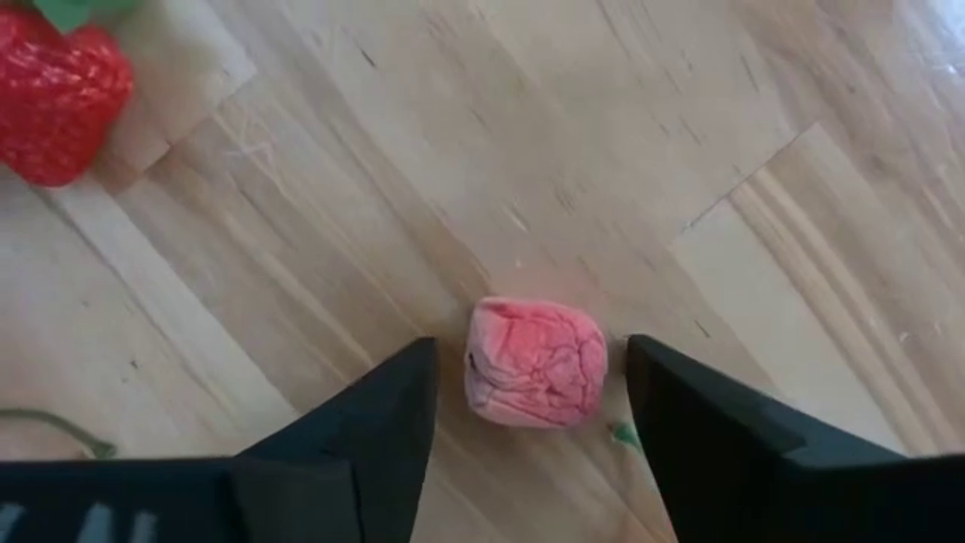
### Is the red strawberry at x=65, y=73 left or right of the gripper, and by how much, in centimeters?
left: 8.9 cm

